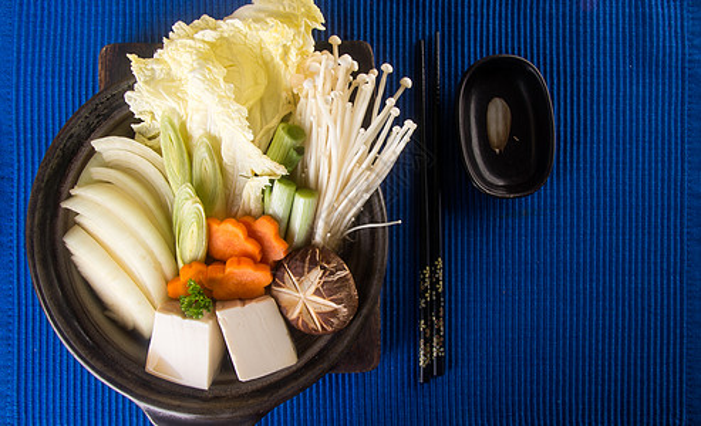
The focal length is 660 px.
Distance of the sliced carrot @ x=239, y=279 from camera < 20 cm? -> no
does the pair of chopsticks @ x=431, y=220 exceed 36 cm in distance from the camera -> yes
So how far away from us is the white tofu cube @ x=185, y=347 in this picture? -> approx. 37.0 cm
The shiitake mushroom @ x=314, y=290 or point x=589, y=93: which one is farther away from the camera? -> point x=589, y=93
